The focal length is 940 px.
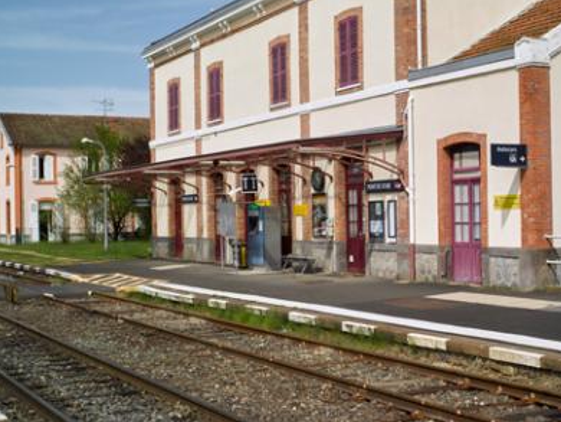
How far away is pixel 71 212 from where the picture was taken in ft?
207

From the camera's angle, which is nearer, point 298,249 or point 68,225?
point 298,249

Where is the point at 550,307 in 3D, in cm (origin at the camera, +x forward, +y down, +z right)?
(1502, 155, 433)

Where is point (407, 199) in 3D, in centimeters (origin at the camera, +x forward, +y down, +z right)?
(2105, -26, 285)

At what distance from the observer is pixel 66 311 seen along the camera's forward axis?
748 inches

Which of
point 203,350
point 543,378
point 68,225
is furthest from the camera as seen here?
point 68,225

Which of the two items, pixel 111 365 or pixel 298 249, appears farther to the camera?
pixel 298 249

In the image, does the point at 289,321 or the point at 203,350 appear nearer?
the point at 203,350

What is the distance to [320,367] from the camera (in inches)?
443

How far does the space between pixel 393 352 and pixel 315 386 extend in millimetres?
2670

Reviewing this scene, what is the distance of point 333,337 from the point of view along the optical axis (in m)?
13.9

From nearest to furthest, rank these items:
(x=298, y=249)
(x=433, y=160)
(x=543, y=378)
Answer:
(x=543, y=378)
(x=433, y=160)
(x=298, y=249)

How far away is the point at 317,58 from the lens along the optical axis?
82.2ft

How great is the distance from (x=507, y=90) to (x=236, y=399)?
10943mm

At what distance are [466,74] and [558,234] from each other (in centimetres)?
376

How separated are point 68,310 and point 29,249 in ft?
111

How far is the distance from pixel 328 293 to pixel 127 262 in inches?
627

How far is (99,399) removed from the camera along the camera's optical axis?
9.55 meters

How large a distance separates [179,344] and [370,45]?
37.0 ft

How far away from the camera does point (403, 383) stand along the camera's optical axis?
395 inches

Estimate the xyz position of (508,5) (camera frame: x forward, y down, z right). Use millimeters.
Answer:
(22488, -4966, 5502)

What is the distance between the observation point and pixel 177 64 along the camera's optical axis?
114ft

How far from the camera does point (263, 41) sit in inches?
1101
